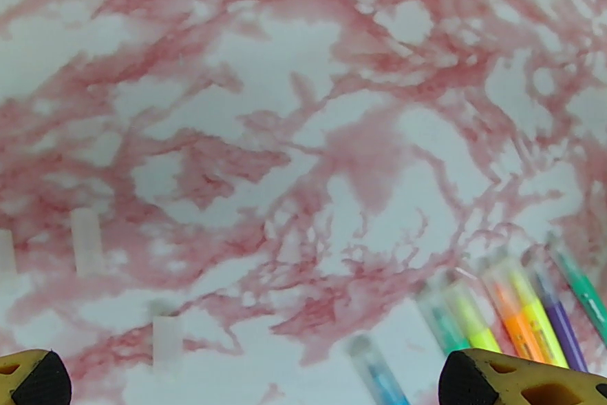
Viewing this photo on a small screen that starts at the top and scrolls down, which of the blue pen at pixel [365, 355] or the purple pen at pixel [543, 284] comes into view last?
the blue pen
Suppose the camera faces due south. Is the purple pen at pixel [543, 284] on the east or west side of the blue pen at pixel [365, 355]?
west
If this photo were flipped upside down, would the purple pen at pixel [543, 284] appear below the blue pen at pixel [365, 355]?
yes
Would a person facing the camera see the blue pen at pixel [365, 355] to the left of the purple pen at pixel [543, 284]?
no
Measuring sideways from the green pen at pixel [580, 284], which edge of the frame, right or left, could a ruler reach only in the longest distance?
left
